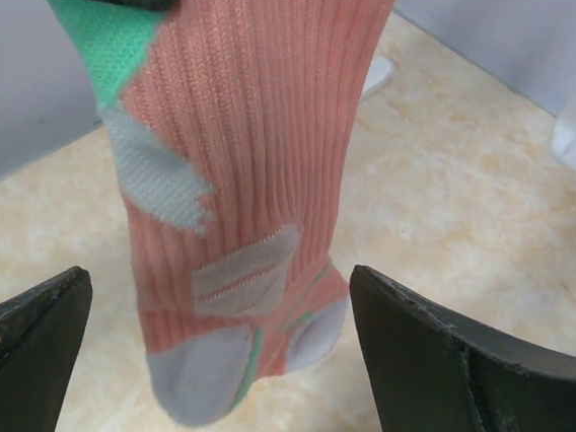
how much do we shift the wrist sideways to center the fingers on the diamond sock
4 mm right
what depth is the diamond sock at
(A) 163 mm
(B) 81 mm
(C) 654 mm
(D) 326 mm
(B) 81 mm
